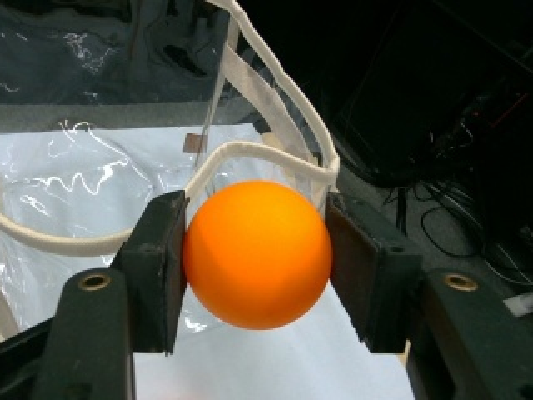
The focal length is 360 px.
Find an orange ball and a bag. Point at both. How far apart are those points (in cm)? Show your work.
Orange ball: at (257, 250), depth ≈ 8.2 cm
Bag: at (75, 107), depth ≈ 39.9 cm
Offset in the image plane ≈ 20.6 cm
Depth offset = 39.9 - 8.2 = 31.7 cm
Total distance = √(offset in the image plane² + depth offset²) = √(20.6² + 31.7²) = 37.8 cm
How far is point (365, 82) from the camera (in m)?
1.391
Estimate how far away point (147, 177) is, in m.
0.426
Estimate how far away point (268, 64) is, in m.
0.266
